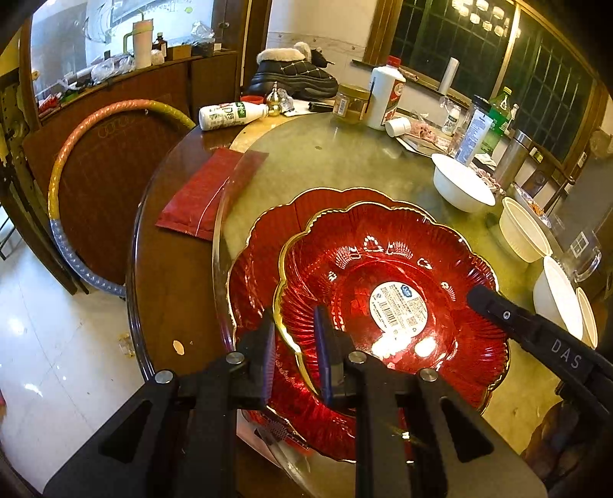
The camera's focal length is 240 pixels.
Give a pixel on a red packet, and its distance along the optical axis in cm. It may not be in the frame, in which case answer "unknown". -> column 207, row 195, 26.4 cm
How far does the camera sit from the spot at column 312, row 144 in cm? -> 38.9
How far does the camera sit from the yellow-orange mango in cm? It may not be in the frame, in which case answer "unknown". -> unknown
What's the depth of the spot at column 310, row 271 in this frame in cm? -> 14.6
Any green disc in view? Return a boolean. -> False
